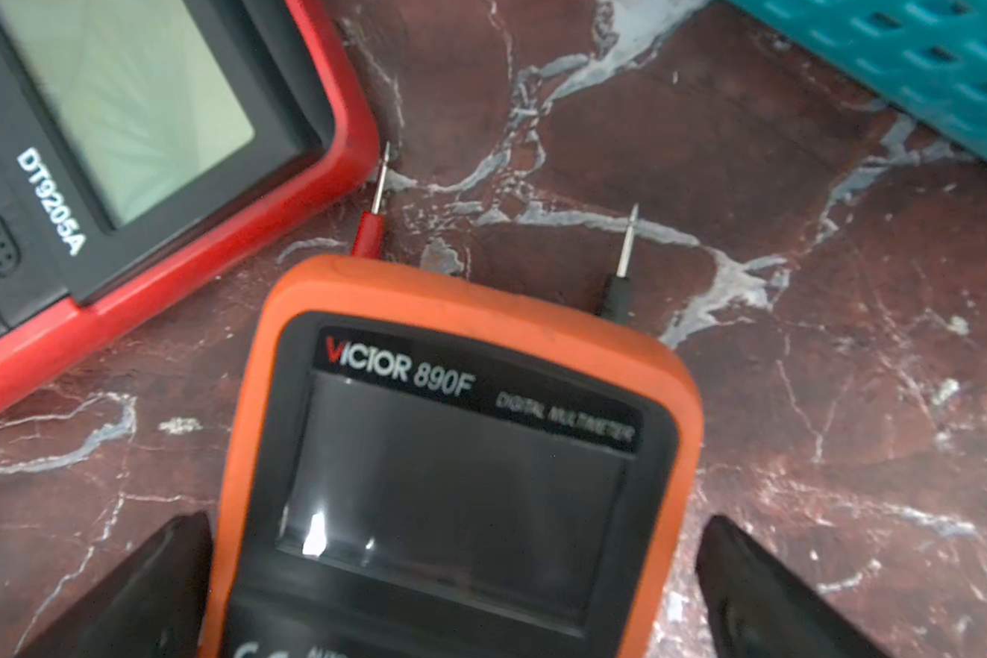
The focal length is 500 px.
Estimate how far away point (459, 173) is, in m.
0.125
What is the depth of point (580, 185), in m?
0.123
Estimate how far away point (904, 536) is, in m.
0.124
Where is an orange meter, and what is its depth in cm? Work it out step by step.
Location: (467, 436)
Endpoints: (226, 469), (671, 558)
Size in the image = √((671 − 226)² + (558 − 469)²) = 454 px
Actual size ≈ 7.7 cm
Depth = focal length × actual size ÷ size in the image = 500 × 7.7 ÷ 454 = 8.5 cm
